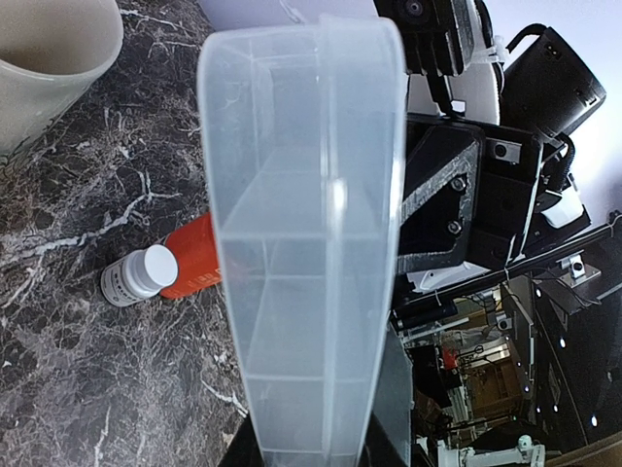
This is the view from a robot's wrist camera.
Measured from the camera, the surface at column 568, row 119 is one hundred fifty millimetres away.
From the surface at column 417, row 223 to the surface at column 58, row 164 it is two hundred fifty-four millimetres.
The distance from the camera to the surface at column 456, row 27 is one hundred five millimetres.
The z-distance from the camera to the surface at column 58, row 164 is two hundred seven millimetres.
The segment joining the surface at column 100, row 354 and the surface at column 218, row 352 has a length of one hundred twenty-seven millimetres.
